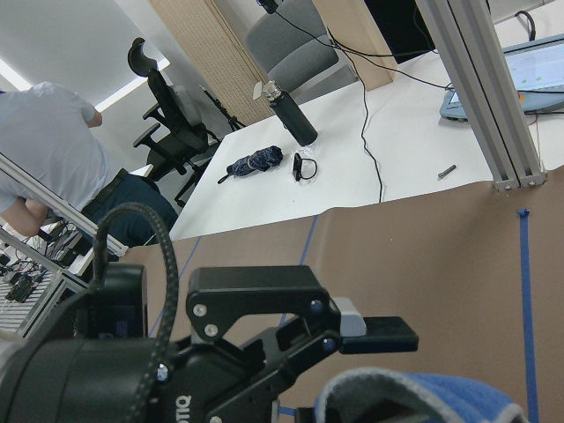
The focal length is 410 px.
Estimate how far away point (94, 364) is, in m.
0.177
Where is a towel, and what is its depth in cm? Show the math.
Position in the image: (386, 396)
Endpoints: (320, 395), (505, 395)
Apparent size = 505 - 320 = 185 px
Physical size ≈ 8.3 cm
Distance from the camera = focal length * physical size / apparent size = 410 * 8.3 / 185 = 18.4 cm
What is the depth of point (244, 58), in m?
2.531
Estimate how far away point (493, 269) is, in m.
0.574
